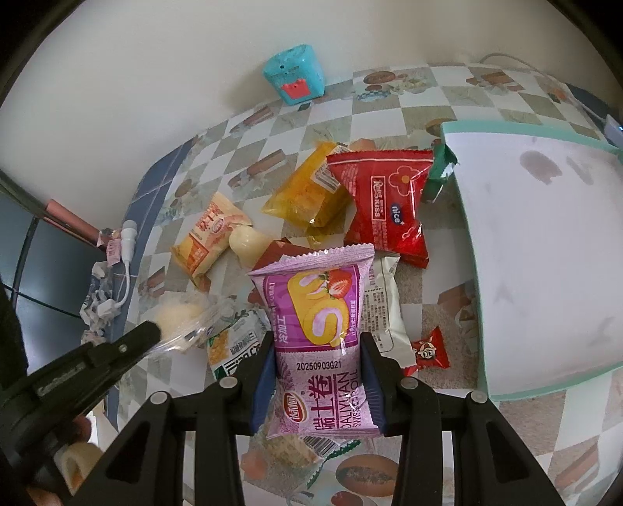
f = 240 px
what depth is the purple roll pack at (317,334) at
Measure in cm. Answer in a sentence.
Relative to the camera, the purple roll pack at (317,334) sits at a depth of 10 cm.
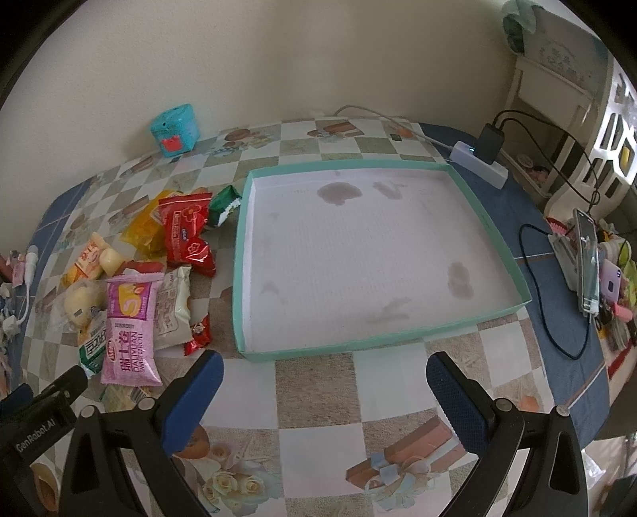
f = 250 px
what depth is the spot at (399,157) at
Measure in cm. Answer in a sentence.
Relative to the camera, the spot at (399,157) sits at a depth of 36 cm.
